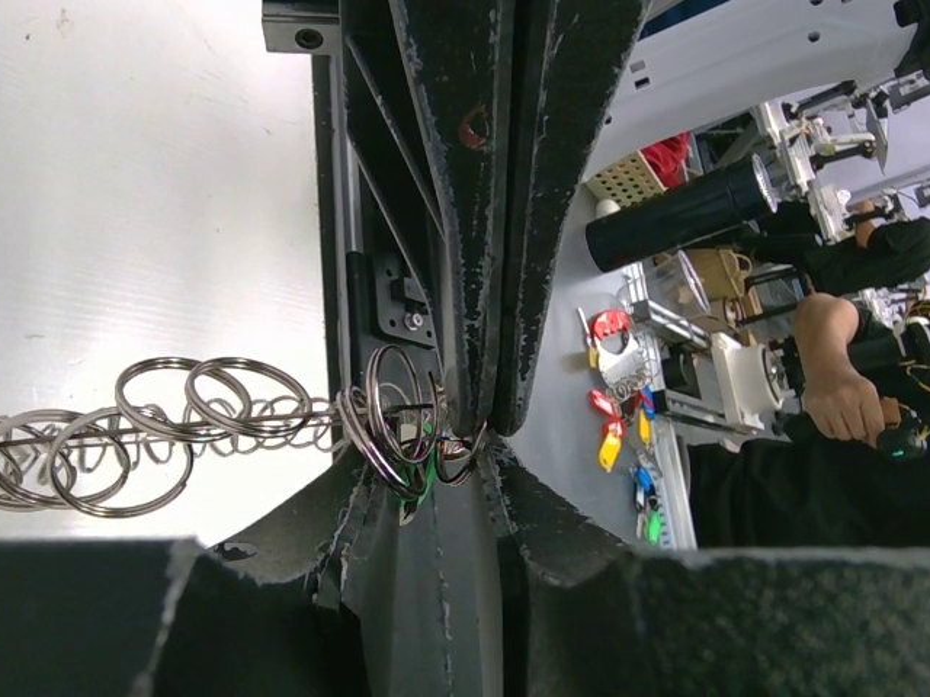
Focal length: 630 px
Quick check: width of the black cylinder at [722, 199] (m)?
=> 0.065 m wide.
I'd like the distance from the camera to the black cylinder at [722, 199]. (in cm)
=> That's 68.8 cm.
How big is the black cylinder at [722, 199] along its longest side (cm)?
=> It measures roughly 20.7 cm.
